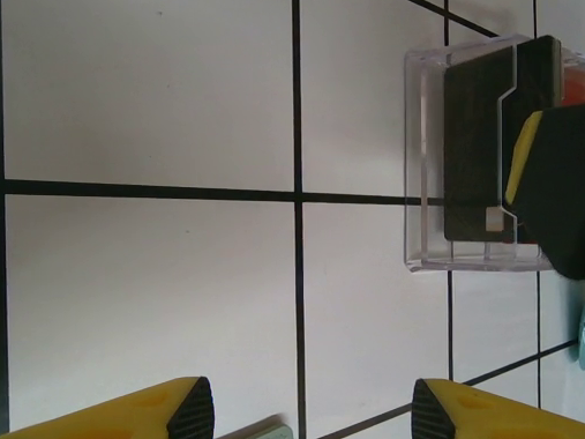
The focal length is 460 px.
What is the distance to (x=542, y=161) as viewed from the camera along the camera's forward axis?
0.15 meters

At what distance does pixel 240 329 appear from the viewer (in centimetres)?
16.4

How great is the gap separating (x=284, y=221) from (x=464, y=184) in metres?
0.09

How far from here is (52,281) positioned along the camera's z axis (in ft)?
0.42

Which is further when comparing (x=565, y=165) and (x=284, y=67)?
(x=284, y=67)

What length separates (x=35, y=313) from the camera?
0.13 metres

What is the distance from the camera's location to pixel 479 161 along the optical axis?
20.4 cm

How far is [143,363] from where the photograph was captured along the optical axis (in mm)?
143

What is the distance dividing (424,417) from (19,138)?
0.400 feet

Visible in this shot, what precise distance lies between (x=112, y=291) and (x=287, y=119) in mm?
90

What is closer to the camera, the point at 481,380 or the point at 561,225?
the point at 561,225

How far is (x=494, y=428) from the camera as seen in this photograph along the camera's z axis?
0.220 ft

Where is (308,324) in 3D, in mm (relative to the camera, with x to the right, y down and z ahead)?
(7, 42, 182)

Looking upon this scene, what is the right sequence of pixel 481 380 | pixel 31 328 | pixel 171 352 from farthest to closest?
1. pixel 481 380
2. pixel 171 352
3. pixel 31 328

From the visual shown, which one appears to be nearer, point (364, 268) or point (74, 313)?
point (74, 313)

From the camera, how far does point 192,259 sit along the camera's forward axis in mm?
154

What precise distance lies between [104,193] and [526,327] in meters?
0.27

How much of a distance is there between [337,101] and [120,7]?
90 mm

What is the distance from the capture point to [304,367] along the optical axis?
0.590ft

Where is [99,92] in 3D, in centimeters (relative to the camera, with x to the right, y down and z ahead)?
(-5.7, -3.7, 13.8)

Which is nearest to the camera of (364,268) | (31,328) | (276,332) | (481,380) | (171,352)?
(31,328)

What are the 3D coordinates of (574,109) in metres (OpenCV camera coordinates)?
(0.087, -0.034, 0.138)
